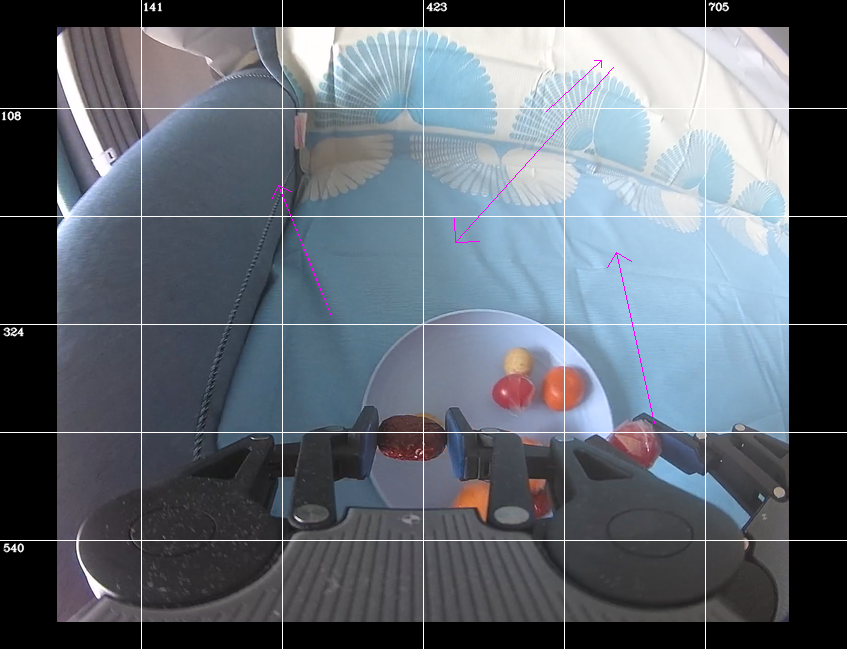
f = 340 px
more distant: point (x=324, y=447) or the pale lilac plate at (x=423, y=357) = pale lilac plate at (x=423, y=357)
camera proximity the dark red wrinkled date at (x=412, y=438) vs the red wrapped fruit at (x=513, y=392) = dark red wrinkled date
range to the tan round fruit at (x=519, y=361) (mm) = 265
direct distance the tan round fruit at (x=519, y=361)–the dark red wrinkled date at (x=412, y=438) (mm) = 161
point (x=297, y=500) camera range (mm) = 64
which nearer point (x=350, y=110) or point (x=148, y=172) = point (x=148, y=172)
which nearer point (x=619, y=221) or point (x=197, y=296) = point (x=197, y=296)
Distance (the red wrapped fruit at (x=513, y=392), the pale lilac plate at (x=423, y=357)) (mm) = 76
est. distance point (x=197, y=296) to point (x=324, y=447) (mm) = 196
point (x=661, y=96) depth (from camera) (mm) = 357
